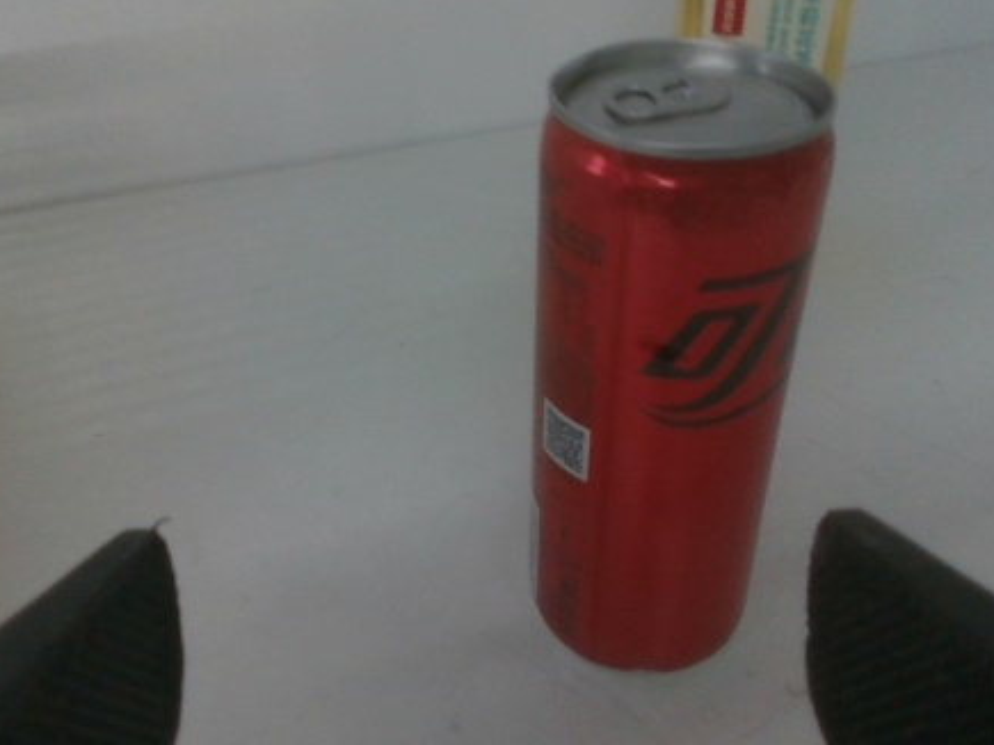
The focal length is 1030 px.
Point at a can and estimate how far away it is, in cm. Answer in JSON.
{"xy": [679, 357], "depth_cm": 19.7}
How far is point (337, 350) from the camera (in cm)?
39.1
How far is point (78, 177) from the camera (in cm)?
51.7
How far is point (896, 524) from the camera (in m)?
0.304
